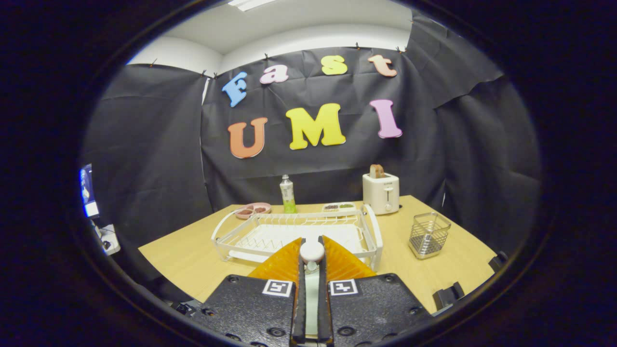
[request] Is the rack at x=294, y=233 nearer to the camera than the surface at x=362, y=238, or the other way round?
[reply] surface at x=362, y=238
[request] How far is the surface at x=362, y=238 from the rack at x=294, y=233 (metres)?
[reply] 0.217
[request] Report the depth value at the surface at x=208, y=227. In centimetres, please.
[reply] 54.2
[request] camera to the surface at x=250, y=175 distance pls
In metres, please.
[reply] 0.995
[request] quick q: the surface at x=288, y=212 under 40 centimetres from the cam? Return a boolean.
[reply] False
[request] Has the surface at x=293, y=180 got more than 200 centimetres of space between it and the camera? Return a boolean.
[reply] False
